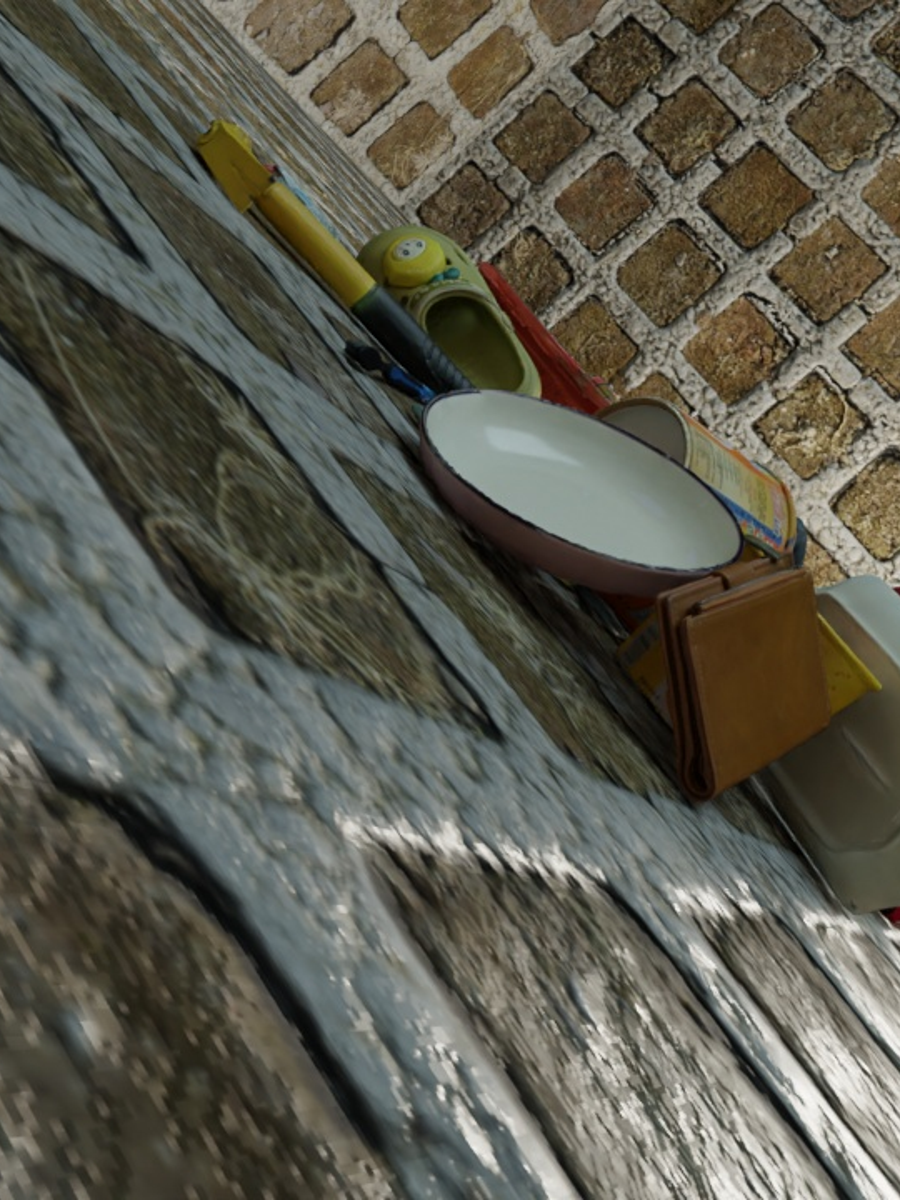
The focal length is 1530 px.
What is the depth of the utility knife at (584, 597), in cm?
95.3
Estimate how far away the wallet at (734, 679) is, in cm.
79.3
